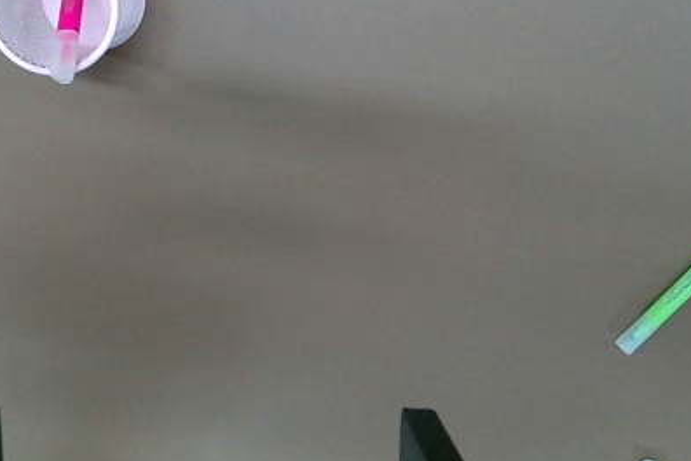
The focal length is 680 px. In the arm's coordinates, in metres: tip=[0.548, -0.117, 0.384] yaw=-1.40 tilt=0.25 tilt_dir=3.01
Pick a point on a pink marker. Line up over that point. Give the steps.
Pink marker: at (68, 28)
Spot straight below the gripper: (269, 87)
Offset right in the image ~ -0.129 m
Offset up in the image ~ 0.058 m
Image right, in the arm's axes = (cos(yaw), sin(yaw)) = (cos(-1.40), sin(-1.40)) = (0.170, -0.985)
Image up, in the arm's axes = (-sin(yaw), cos(yaw)) = (0.985, 0.170)
Move = offset right * image right + offset up * image up = -0.129 * (0.170, -0.985) + 0.058 * (0.985, 0.170) = (0.035, 0.137) m
New position = tip + move = (0.548, -0.117) + (0.035, 0.137) = (0.583, 0.020) m
Distance to move = sqrt(0.035**2 + 0.137**2) = 0.141 m
Lined up before the move (within 0.02 m)? 0.141 >= 0.02, so no
